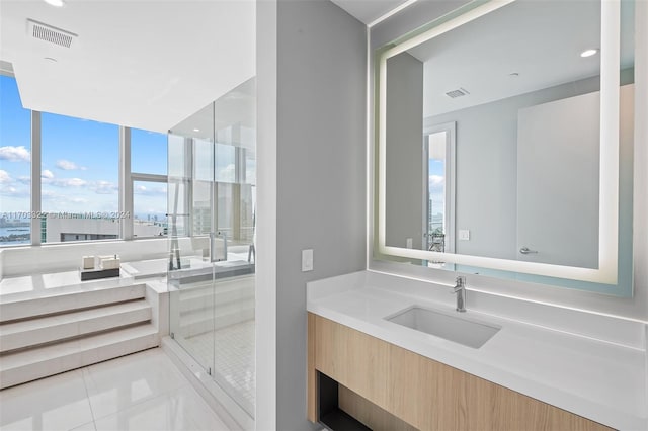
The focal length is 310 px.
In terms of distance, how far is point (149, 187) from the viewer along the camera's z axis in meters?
5.68

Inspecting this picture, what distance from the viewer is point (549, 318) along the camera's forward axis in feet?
4.21

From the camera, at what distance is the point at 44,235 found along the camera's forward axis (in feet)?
15.5

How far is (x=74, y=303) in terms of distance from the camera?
313cm

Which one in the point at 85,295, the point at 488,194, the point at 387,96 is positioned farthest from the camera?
the point at 85,295

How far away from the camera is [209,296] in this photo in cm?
250

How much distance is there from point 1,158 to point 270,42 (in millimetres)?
5049

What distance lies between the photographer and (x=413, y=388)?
3.97 feet

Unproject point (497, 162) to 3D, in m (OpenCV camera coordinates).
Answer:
(0.84, -0.26, 1.51)

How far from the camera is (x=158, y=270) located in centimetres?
471

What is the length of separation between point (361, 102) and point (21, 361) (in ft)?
11.0

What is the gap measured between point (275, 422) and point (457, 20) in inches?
86.6

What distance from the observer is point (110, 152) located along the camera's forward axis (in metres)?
5.35

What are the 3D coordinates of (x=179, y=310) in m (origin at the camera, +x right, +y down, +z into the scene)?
(-1.37, 0.90, 2.99)

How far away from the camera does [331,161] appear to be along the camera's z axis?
177 cm

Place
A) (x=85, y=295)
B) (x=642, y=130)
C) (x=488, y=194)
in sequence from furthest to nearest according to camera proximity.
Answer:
(x=85, y=295), (x=488, y=194), (x=642, y=130)

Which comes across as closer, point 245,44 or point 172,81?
point 245,44

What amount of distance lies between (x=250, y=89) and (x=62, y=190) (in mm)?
4558

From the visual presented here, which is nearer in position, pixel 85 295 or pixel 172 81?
pixel 172 81

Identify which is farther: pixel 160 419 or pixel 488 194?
pixel 160 419

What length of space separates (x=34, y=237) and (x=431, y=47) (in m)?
5.75

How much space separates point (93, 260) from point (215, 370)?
280 cm

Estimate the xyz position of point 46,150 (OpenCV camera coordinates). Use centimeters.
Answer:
(-415, -98, 468)
